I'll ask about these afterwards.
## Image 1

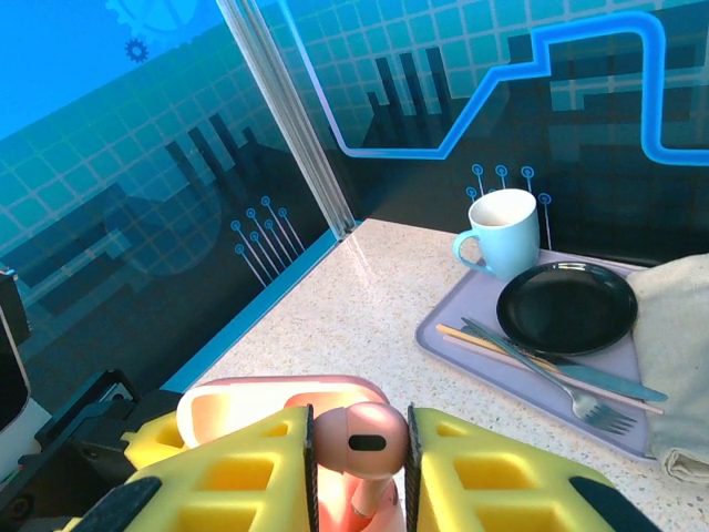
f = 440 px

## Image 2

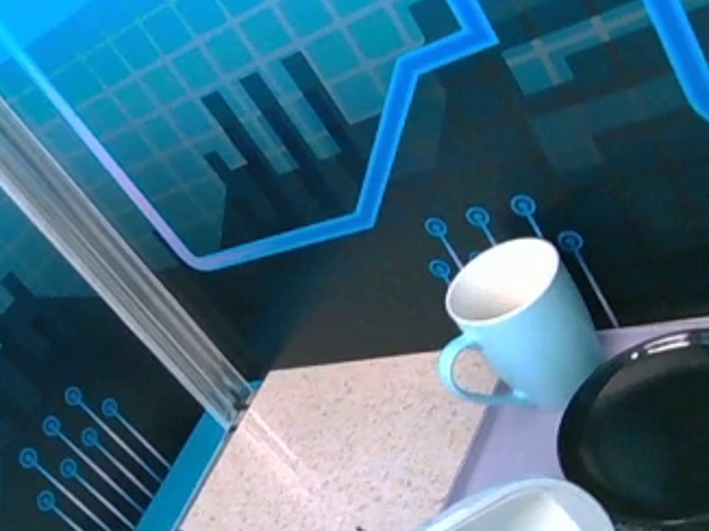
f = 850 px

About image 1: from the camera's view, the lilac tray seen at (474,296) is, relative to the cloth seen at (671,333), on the left.
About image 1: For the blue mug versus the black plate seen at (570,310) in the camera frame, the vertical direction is up.
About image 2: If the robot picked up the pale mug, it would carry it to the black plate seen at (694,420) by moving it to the right in the frame.
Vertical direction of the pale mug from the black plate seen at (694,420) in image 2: up
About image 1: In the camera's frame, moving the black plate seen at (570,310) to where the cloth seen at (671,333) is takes 2.4 inches right, 0.6 inches down and 3.2 inches back.
